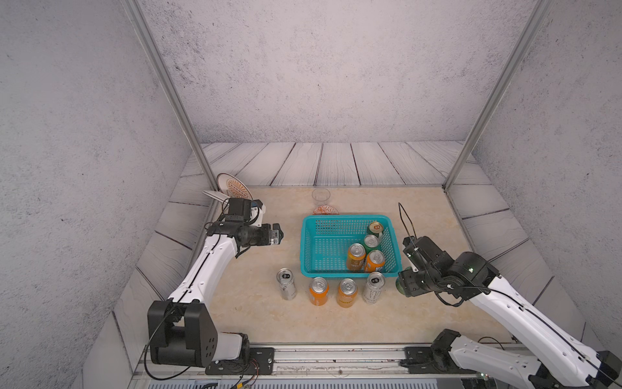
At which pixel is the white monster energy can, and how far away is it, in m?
(374, 287), 0.757 m
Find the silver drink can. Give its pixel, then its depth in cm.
(285, 276), 77.9 cm
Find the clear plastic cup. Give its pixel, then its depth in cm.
(320, 196), 115.3 cm
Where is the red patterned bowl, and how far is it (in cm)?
(322, 210), 109.1 cm
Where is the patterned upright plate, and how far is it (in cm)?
(228, 184), 105.9 cm
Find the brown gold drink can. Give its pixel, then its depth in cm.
(375, 228), 93.4 cm
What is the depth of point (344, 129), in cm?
103.2
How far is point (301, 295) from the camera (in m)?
0.880
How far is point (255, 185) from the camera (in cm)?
127.6
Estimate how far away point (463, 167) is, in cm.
114.5
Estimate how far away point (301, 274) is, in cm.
82.9
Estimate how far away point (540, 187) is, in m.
0.749
